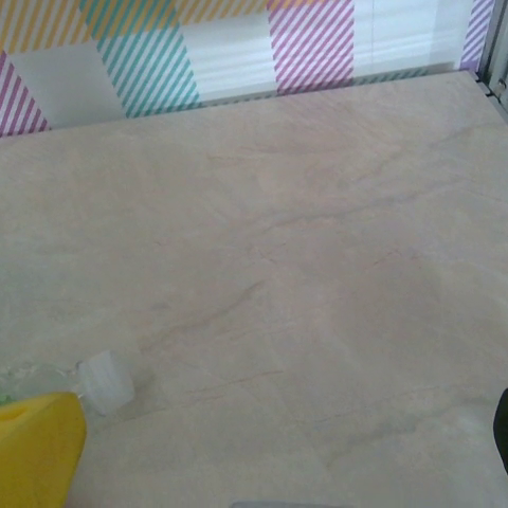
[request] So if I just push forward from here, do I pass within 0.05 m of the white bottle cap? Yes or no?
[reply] No
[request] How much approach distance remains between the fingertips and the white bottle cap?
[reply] 0.101 m
